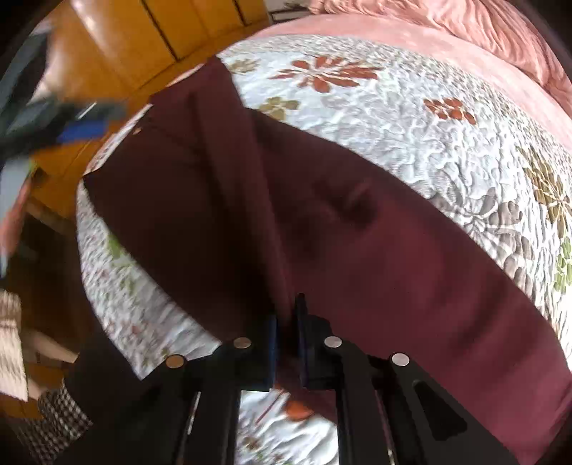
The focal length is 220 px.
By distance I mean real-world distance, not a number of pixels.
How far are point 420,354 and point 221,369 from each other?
0.384 ft

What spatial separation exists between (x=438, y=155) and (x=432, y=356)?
0.18 metres

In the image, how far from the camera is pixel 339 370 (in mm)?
65

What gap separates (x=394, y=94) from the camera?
21.3 cm

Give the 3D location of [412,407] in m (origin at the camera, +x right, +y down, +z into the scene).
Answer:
(0.037, 0.047, 0.042)

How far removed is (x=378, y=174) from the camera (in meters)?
0.15

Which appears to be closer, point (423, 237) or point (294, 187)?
point (423, 237)

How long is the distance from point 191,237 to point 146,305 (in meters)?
0.08

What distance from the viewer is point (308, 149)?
17.5cm

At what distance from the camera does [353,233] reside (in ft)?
0.45

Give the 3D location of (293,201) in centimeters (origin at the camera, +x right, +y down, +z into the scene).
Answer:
(0.6, -3.0, 15.5)

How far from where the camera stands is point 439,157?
16.5 cm

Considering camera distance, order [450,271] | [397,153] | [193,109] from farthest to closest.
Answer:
1. [193,109]
2. [397,153]
3. [450,271]

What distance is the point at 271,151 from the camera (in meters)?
0.18

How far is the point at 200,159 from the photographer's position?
210 millimetres

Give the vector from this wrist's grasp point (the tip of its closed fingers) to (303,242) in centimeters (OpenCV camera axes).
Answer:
(1.1, -3.8, 1.3)

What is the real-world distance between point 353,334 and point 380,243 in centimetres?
6.0

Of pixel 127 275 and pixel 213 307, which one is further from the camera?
pixel 127 275

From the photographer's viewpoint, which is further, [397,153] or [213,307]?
[397,153]

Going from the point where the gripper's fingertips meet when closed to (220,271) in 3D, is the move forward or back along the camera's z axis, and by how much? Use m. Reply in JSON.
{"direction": "forward", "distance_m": 0.030}

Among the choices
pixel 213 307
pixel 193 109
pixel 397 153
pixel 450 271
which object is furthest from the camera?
pixel 193 109

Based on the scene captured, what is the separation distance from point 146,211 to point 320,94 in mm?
258

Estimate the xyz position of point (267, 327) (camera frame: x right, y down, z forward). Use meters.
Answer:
(-0.008, 0.036, 0.091)

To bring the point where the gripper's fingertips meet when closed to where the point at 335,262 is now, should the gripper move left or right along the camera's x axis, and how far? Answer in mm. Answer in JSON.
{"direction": "right", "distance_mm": 30}

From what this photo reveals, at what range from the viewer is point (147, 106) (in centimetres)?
40.5

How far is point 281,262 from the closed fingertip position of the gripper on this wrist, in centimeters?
2.6

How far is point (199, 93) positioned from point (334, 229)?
0.30 meters
